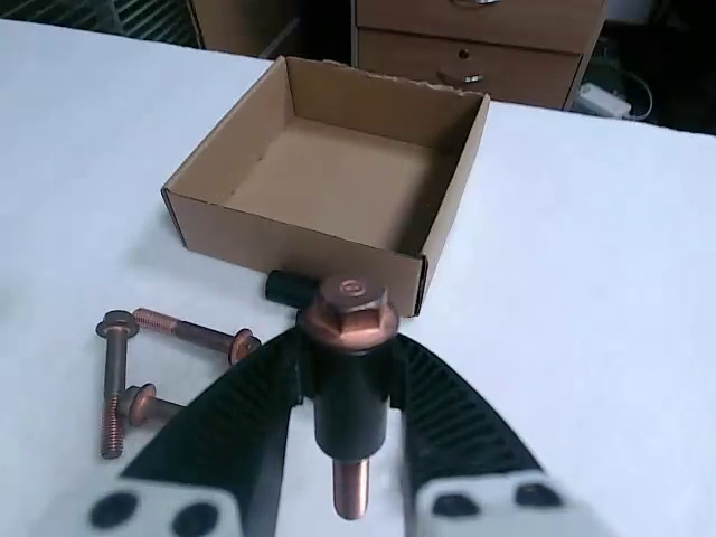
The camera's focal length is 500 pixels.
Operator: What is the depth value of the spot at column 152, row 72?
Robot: 45.1 centimetres
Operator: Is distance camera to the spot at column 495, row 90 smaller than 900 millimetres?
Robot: No
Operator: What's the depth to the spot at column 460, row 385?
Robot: 11.0 centimetres
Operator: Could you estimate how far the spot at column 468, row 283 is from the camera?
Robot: 30.1 centimetres
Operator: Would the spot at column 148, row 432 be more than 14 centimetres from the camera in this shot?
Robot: Yes
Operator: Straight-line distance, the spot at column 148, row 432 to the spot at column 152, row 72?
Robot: 33.9 centimetres
